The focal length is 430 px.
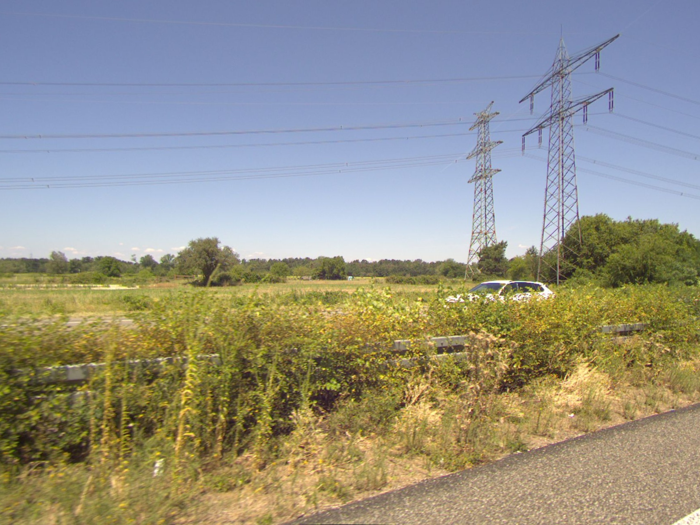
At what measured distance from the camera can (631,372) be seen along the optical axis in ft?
19.6

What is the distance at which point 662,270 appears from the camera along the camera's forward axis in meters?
56.5

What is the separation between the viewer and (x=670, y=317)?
22.6ft

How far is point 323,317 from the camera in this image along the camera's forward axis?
4.44 metres

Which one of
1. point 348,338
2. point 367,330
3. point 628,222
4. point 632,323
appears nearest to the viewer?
point 348,338

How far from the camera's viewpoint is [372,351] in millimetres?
4252

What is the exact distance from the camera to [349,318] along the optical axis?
4.23 m

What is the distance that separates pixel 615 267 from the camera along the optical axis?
60.5 metres

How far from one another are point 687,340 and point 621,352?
68.9 inches

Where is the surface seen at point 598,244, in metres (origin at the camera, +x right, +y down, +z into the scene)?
(40.86, -2.76, 71.05)

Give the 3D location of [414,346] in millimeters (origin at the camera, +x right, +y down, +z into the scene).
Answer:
(676, 847, 4526)

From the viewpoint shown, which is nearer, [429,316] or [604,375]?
[429,316]

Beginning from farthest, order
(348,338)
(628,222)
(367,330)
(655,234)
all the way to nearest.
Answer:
(628,222)
(655,234)
(367,330)
(348,338)

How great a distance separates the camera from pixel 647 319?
7028 mm

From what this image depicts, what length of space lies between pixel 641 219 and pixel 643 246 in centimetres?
1809

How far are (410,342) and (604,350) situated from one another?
3291mm

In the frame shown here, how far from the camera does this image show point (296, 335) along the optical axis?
13.2ft

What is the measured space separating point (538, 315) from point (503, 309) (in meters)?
0.41

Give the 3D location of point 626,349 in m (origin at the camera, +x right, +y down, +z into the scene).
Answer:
(4.23, 1.28, 6.61)

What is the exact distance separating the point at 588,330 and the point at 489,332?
213 cm

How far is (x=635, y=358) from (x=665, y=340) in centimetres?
92

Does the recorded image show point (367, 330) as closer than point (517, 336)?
Yes

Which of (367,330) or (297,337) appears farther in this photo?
(367,330)
